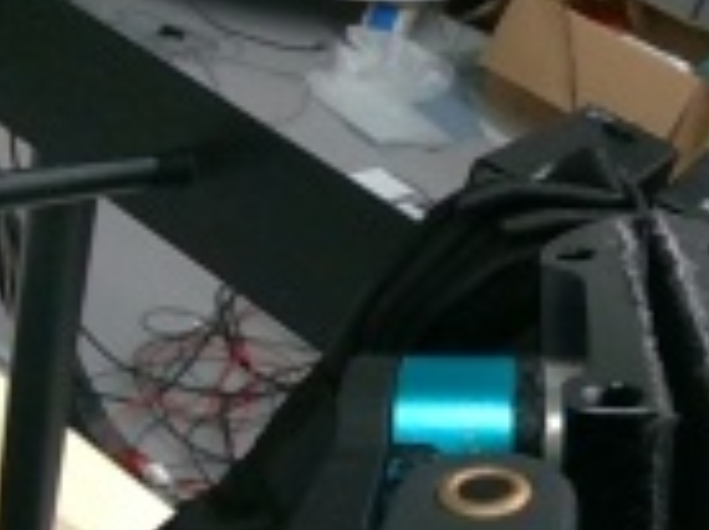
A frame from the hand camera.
Q1. how far apart the surface at (446, 405) and the surface at (344, 191)
A1. Roughly 66 millimeters.

Q2. Work out whether the surface at (349, 160) or the surface at (563, 2) is the more distant one.
A2. The surface at (563, 2).

Q3. I need the actual distance from the surface at (563, 2) to the surface at (339, 84), not the on-screen one.
A3. Roughly 567 millimeters.

Q4. Is the surface at (436, 425) further away from the camera than the surface at (339, 84)? Write 1 for yes and 0 for no.
A4. 0

